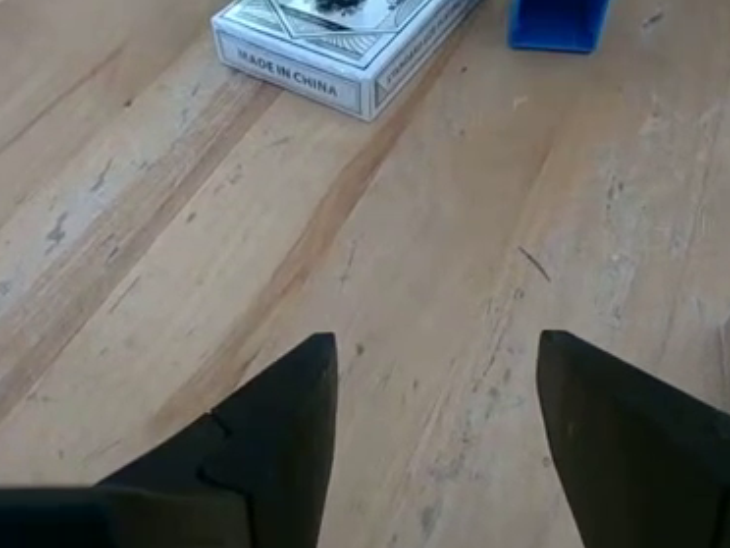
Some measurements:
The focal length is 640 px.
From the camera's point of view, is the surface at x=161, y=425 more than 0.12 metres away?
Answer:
yes
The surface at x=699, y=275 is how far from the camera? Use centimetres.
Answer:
17.0
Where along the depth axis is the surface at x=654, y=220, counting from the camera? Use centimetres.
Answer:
18.1
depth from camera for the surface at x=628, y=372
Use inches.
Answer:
3.4
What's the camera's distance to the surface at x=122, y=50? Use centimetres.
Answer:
23.9
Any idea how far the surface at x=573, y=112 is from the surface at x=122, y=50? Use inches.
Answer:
6.6
